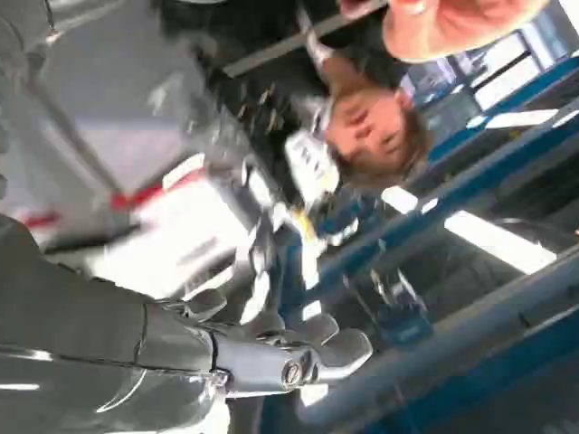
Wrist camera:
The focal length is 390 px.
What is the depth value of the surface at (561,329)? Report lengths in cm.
210.1 cm or so.

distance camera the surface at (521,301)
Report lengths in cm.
That's 225.3 cm.

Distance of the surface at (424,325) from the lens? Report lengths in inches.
90.9 in, roughly.

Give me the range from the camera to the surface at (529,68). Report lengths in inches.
It's 204.5 in away.

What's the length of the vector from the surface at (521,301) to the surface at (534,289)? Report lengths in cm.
Around 9.3 cm, point to point.

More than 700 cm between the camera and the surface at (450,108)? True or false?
false

